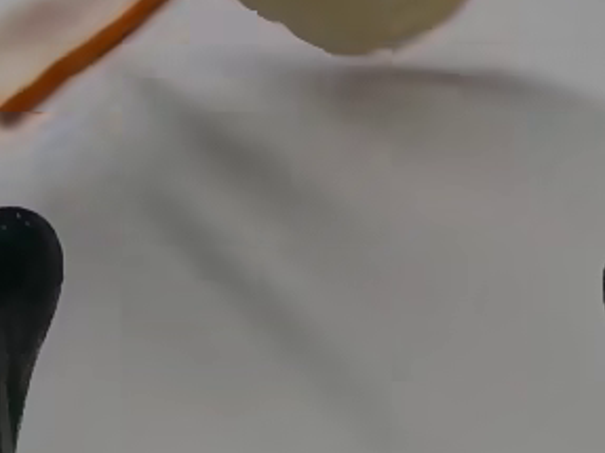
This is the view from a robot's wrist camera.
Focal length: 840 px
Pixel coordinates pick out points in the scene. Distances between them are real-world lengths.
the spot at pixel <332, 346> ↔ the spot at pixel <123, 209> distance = 123 mm.
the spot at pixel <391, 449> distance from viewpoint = 209 mm.
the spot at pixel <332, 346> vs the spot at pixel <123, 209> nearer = The spot at pixel <332, 346>.
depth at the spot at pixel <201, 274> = 285 mm.
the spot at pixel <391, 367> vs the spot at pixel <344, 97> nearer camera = The spot at pixel <391, 367>.
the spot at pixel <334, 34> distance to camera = 329 mm.
